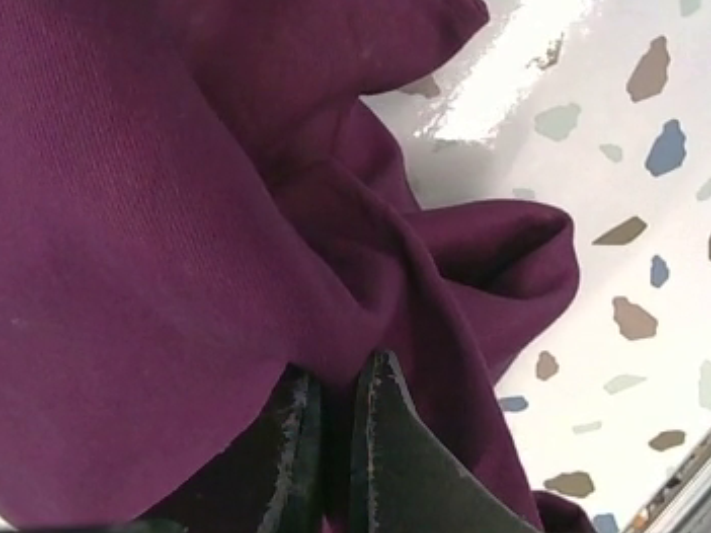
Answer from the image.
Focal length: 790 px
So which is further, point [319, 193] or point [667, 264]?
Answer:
Point [667, 264].
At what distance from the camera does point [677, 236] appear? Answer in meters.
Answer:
0.261 meters.
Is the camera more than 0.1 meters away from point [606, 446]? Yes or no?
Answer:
Yes.
